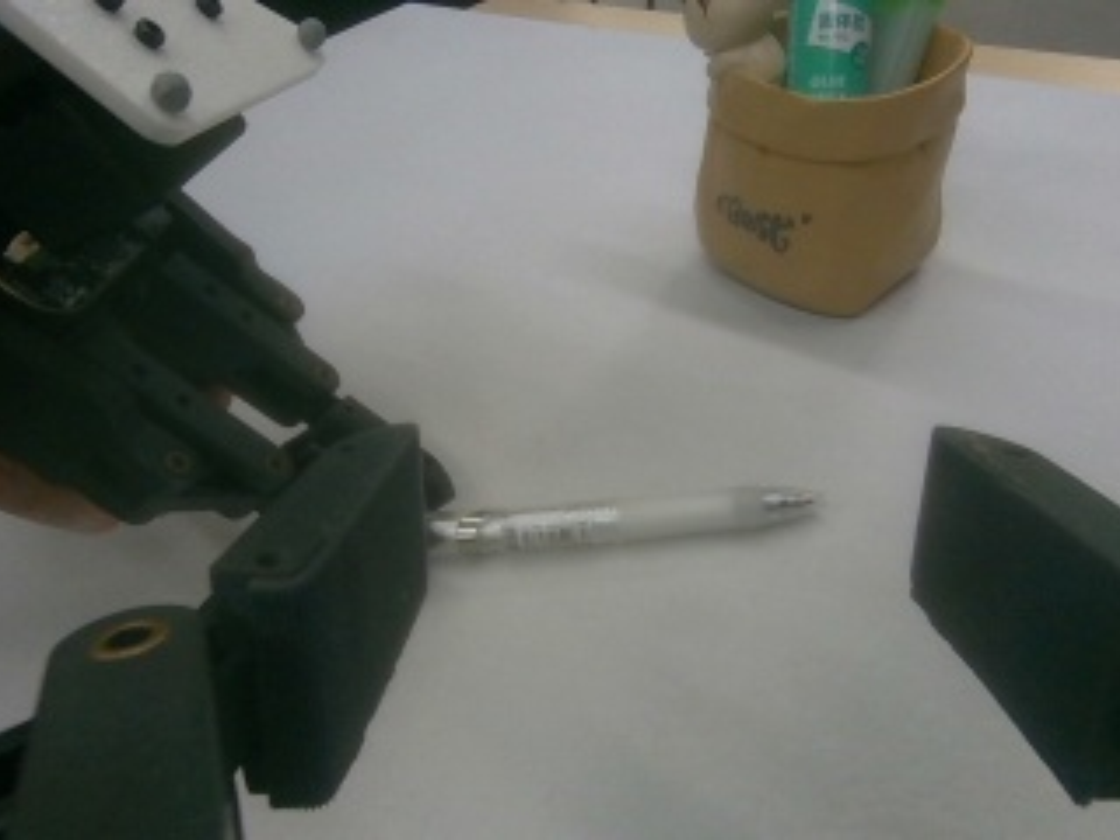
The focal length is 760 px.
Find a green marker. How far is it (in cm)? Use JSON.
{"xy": [831, 36], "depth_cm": 22.3}
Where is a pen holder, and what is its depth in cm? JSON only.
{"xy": [820, 166], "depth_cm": 22.5}
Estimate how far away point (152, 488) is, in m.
0.151
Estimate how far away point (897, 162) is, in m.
0.223
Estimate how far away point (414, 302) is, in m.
0.303
